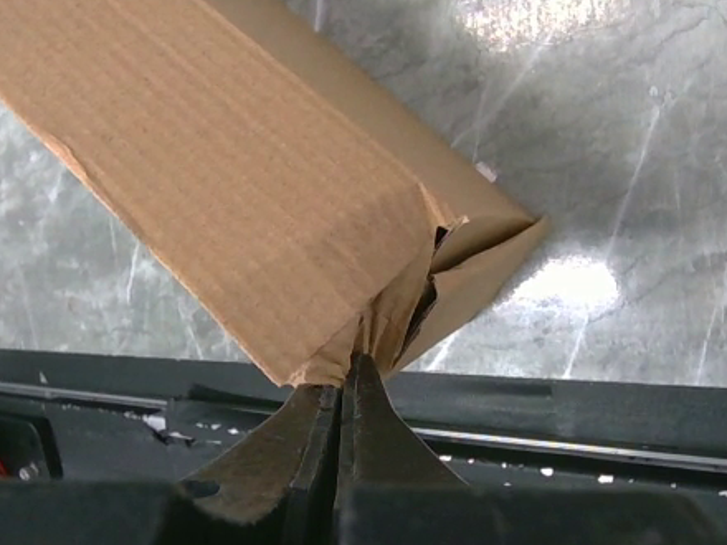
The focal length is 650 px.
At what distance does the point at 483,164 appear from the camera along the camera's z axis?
222 millimetres

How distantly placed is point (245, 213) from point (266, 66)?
0.127 feet

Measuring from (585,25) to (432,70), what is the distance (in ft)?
0.172

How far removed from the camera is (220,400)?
33.3 centimetres

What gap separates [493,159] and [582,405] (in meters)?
0.091

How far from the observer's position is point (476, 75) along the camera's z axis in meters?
0.216

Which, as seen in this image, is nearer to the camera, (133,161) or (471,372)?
(133,161)

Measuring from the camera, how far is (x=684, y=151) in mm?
187

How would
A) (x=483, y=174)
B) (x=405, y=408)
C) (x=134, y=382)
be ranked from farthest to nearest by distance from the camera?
(x=134, y=382), (x=405, y=408), (x=483, y=174)

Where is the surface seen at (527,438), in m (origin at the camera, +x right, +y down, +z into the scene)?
(0.062, 0.062, 0.241)

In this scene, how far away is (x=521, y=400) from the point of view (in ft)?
0.778

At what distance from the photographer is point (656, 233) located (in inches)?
7.74

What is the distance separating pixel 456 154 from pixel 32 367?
342 millimetres

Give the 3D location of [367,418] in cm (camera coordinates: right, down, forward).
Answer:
(0.1, 2.3, 10.3)

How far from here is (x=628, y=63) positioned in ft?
0.624

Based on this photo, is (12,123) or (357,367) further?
(12,123)

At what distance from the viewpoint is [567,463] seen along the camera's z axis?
23.2 centimetres

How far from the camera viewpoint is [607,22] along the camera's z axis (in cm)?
19.1

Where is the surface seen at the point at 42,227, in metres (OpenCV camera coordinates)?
(-0.187, -0.026, 0.378)

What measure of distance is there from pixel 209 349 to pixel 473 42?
0.193 meters

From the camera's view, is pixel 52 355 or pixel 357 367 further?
pixel 52 355

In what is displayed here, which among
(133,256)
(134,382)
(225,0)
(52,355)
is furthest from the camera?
(52,355)
